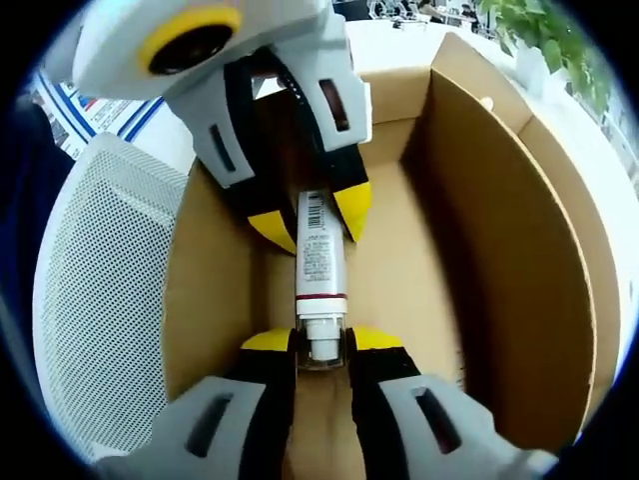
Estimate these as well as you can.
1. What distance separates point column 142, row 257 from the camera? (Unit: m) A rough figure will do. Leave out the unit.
0.15
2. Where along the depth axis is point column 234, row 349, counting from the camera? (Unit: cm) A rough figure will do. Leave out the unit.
9
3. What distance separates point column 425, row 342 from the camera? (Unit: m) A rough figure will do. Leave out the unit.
0.11
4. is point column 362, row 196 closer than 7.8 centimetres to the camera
No
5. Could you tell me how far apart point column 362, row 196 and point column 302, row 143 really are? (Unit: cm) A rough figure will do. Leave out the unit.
7
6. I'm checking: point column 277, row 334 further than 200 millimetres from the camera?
No
